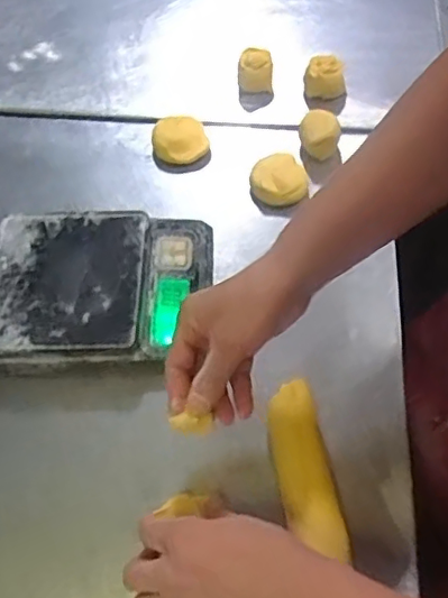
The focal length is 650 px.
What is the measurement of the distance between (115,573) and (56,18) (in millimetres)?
635

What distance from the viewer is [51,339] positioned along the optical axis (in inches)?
23.06

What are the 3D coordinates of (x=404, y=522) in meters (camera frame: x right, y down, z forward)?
(0.147, 0.178, 0.541)

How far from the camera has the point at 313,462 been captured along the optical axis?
0.54m

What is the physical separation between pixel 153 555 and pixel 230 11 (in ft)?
2.12

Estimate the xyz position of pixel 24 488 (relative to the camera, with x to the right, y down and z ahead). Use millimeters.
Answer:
(-163, 153, 572)

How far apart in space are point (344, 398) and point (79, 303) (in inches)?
9.99

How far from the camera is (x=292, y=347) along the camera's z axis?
0.62m

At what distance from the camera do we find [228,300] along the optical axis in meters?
0.47

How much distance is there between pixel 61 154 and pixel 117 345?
0.26 m

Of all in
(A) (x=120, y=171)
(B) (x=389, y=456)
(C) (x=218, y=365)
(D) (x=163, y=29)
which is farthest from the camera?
(D) (x=163, y=29)

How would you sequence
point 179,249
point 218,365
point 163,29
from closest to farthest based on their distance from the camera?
point 218,365
point 179,249
point 163,29

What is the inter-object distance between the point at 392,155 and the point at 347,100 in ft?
1.08

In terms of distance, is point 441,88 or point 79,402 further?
point 79,402

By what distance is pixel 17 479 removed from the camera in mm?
576

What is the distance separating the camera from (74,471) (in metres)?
0.57

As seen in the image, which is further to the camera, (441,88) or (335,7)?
(335,7)

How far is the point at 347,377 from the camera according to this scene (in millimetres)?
602

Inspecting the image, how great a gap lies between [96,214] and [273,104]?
0.26 m

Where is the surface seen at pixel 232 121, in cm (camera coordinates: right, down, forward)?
(1.0, -20.7, 73.7)

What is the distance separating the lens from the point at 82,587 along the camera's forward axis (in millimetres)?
535

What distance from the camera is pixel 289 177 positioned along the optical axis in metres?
0.66
